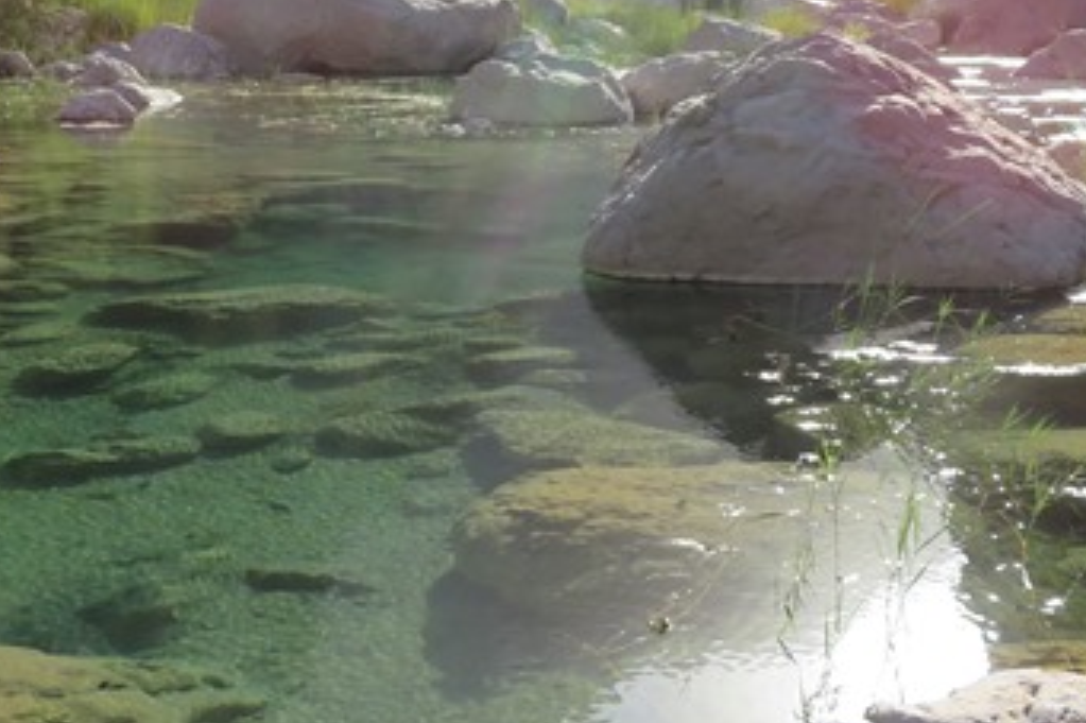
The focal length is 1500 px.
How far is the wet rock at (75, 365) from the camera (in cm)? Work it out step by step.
Edges: (13, 389), (137, 348)
Physical size ≈ 39.0 cm
Size in the image = √((137 − 13)² + (389 − 348)²) = 131 px
Distance = focal length × physical size / size in the image = 1500 × 39.0 / 131 = 446.6 cm
